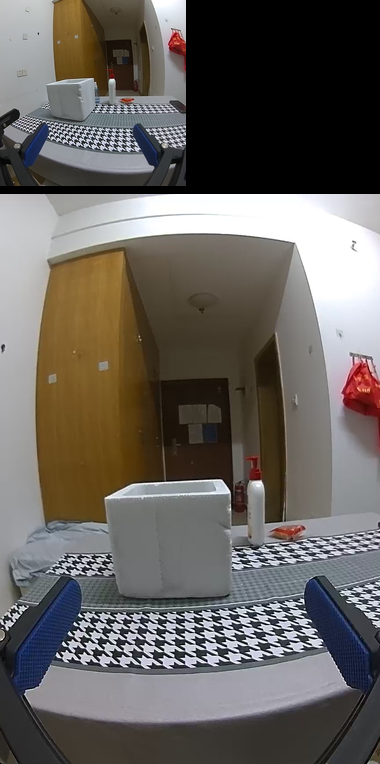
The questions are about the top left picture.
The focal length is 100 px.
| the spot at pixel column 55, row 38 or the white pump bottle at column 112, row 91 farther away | spot at pixel column 55, row 38 |
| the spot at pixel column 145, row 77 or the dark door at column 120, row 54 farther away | dark door at column 120, row 54 |
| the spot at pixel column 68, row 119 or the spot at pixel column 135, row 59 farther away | spot at pixel column 135, row 59 |
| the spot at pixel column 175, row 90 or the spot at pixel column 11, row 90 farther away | spot at pixel column 175, row 90 |
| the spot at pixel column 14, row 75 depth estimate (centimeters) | 97.5 |
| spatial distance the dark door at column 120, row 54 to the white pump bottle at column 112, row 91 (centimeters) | 366.6 |
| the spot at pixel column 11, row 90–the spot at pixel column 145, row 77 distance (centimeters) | 311.4 |
